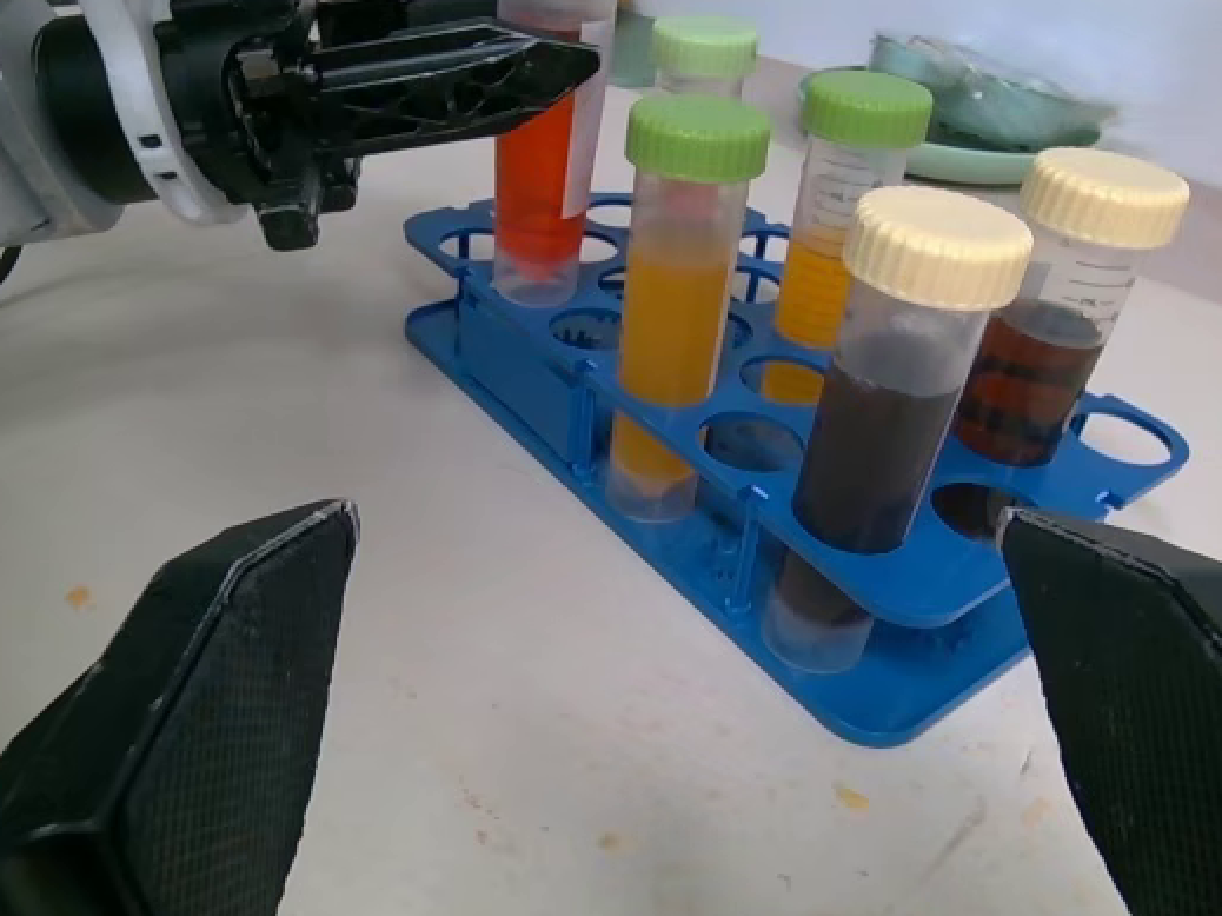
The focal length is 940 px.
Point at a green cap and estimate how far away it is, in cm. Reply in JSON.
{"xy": [853, 109], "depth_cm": 24.1}
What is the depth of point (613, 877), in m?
0.193
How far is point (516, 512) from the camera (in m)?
0.286
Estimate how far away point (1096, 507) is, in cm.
23.4
